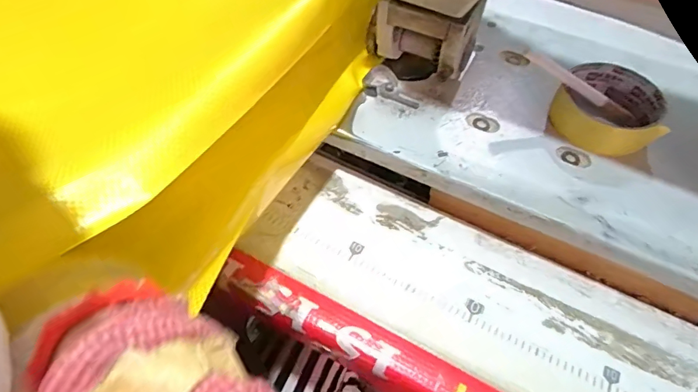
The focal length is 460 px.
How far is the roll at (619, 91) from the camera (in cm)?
38.0
